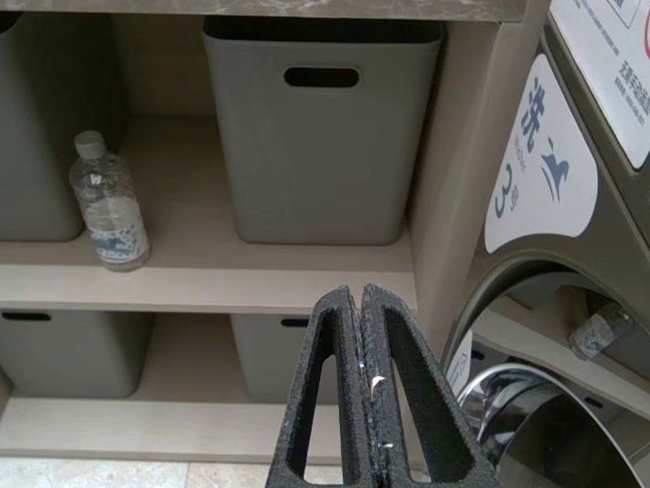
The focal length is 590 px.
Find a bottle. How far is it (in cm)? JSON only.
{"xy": [100, 173], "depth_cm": 70.3}
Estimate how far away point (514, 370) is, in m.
0.420
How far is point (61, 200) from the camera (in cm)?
78.8
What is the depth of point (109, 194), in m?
0.717
